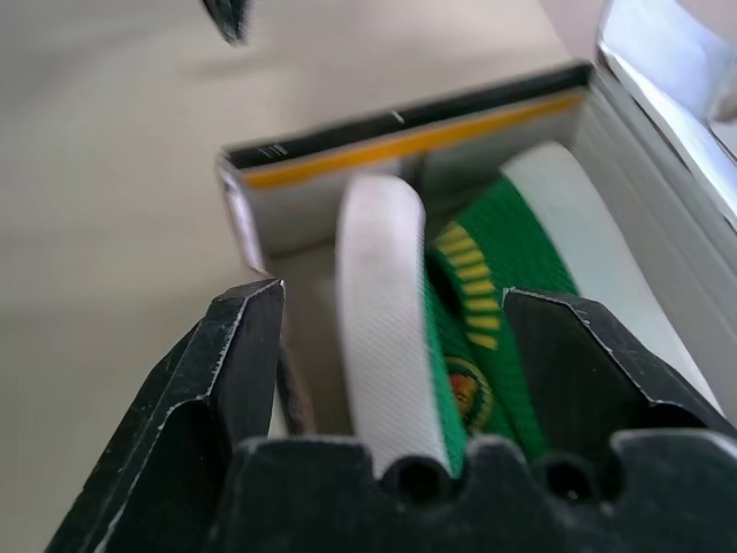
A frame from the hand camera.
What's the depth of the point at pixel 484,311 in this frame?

0.147 m

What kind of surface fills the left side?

It is a plain, pale, off-white surface that looks like a tabletop.

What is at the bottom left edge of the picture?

It is a worn black finger of the gripper.

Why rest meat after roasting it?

Resting lets the juices settle back into the meat, so fewer run out when it is cut.

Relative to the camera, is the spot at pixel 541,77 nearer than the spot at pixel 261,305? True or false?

false

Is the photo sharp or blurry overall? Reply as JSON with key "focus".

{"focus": "blurry"}

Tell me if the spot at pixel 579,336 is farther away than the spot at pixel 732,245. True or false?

false

